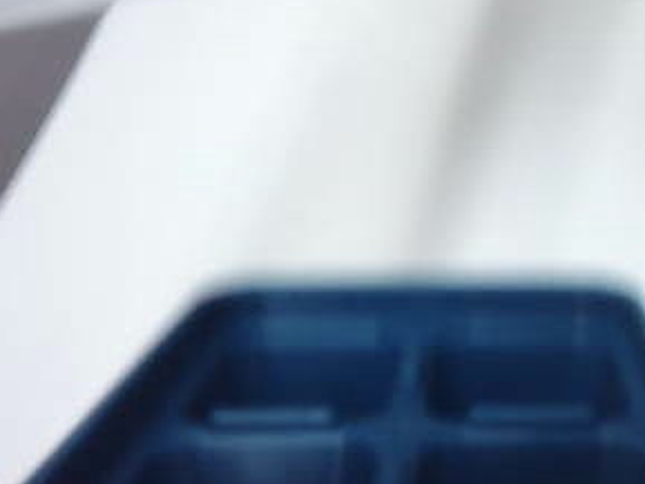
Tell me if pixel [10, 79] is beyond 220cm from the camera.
No

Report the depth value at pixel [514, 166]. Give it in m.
0.379m

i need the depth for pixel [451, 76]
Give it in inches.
16.6in

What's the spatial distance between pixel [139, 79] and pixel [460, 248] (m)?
0.193m

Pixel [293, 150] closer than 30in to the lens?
Yes

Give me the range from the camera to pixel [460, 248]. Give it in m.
0.362m

